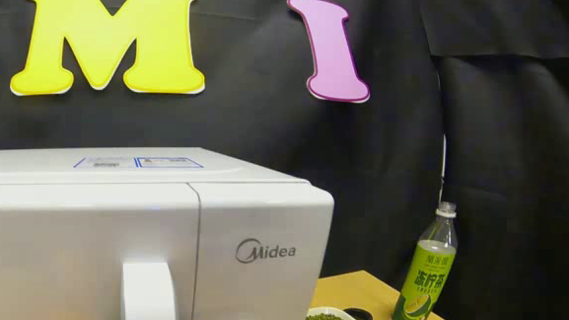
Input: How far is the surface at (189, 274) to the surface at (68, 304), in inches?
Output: Estimated: 2.2 inches.
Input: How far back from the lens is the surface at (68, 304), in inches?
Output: Somewhere near 3.7 inches.
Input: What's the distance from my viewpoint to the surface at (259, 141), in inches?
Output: 22.0 inches or so.
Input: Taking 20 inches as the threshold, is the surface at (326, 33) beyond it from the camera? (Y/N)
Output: Y
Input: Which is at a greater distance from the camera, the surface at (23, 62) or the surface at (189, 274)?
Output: The surface at (23, 62) lies farther out.
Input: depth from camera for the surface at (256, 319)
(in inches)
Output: Depth: 5.4 inches.
